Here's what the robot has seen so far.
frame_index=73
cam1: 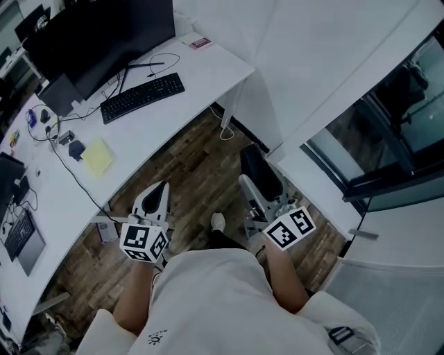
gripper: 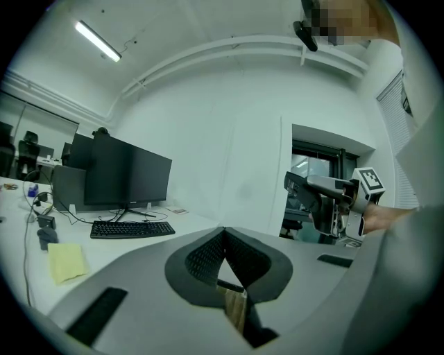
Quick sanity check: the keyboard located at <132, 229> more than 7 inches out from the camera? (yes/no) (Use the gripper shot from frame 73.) Yes.
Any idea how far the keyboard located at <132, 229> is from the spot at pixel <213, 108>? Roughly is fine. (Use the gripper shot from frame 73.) 54 inches.
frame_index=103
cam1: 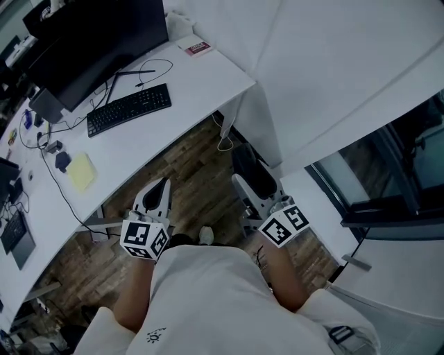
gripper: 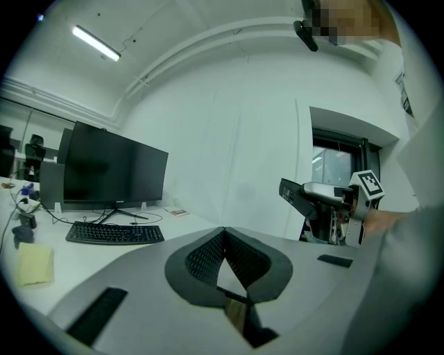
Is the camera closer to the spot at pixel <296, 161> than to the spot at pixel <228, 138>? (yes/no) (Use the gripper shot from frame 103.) Yes.
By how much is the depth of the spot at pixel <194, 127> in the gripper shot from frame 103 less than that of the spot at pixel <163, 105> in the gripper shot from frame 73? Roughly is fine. 19 inches.
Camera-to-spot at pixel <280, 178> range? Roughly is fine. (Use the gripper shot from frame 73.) 32 inches.
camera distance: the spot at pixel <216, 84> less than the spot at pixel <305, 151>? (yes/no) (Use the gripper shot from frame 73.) No.
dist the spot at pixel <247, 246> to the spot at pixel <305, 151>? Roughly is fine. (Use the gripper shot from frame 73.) 56 inches.
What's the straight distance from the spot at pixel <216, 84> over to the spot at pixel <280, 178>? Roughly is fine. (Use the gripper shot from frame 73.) 61 inches.
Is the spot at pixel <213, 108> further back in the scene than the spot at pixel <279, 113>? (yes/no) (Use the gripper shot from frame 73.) Yes.
